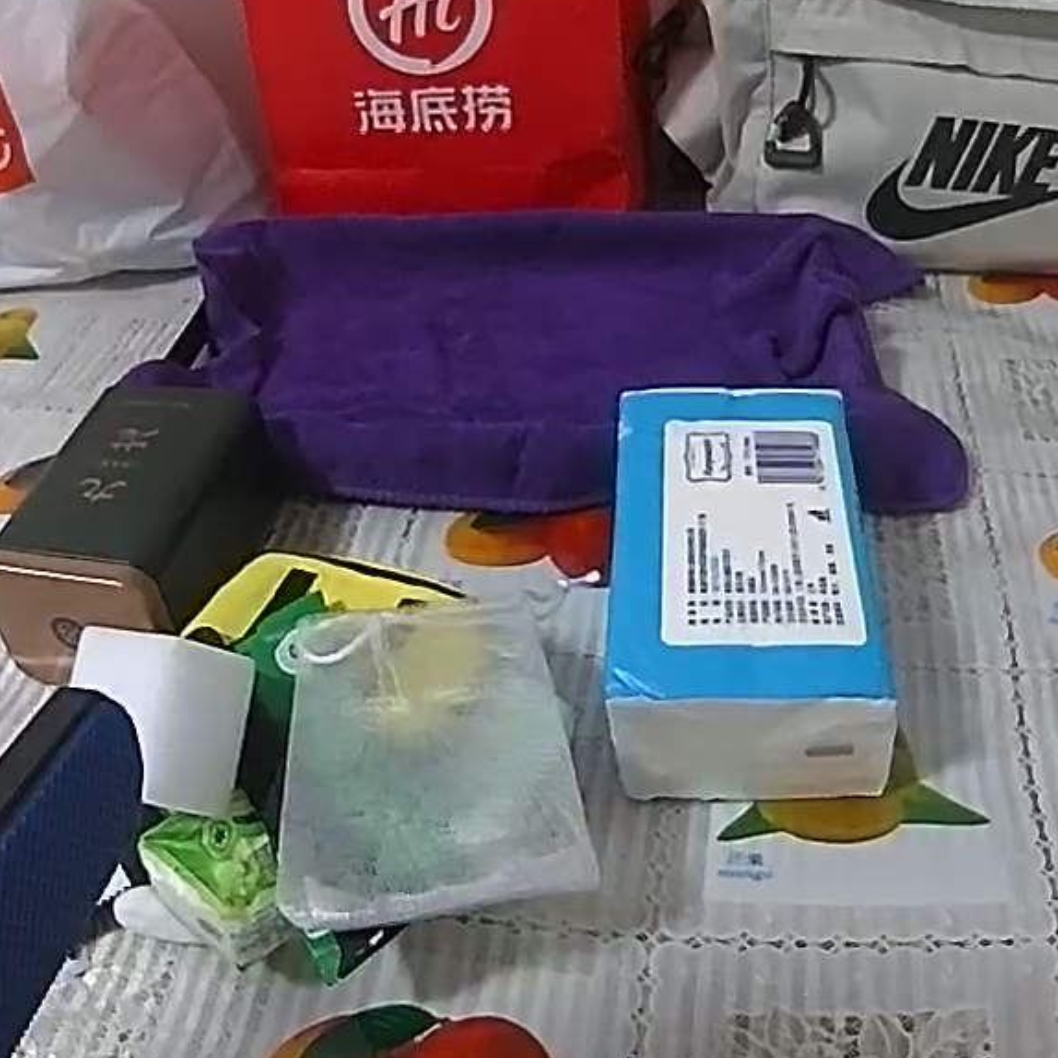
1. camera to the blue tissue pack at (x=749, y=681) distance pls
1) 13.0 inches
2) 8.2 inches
1)
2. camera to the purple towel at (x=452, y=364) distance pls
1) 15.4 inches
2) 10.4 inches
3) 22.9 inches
3)
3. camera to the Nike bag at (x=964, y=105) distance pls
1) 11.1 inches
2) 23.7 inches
2)
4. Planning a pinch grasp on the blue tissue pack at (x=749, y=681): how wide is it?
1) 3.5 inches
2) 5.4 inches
1)
